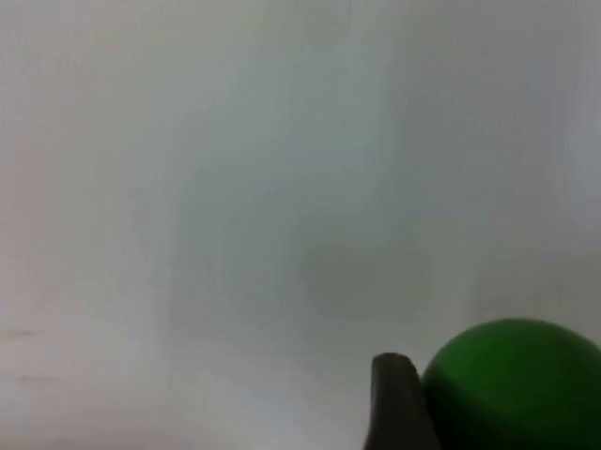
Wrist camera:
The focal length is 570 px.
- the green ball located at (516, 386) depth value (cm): 10.3
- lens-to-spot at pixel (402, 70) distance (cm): 16.4
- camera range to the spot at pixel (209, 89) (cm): 16.7
